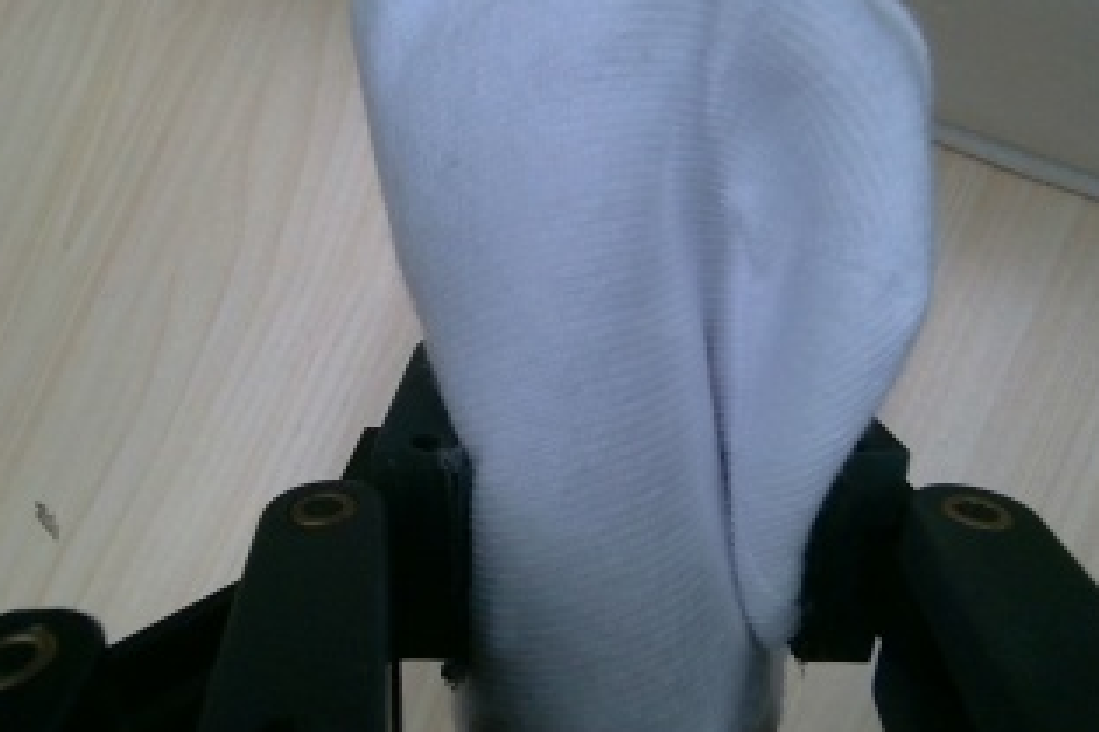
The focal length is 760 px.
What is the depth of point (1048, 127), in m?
0.203
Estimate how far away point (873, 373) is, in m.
0.074
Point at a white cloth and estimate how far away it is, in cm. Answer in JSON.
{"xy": [649, 89], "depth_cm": 7.1}
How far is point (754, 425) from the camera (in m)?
0.078
